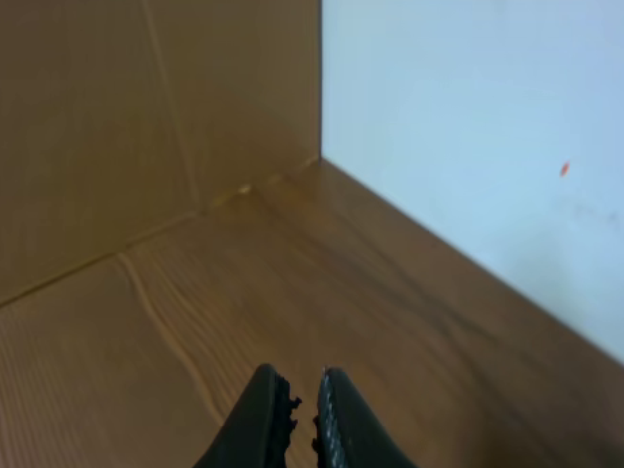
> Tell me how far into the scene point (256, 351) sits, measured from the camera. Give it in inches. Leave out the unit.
18.0
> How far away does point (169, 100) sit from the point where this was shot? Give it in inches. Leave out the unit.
19.8
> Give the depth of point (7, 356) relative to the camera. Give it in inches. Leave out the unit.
17.9
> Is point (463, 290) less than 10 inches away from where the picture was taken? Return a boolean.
false
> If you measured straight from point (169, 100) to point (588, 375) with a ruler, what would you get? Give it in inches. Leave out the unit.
20.9
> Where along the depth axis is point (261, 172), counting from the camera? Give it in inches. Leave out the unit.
25.7
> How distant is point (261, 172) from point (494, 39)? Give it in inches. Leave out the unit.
14.0
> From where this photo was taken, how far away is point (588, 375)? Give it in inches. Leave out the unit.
17.1
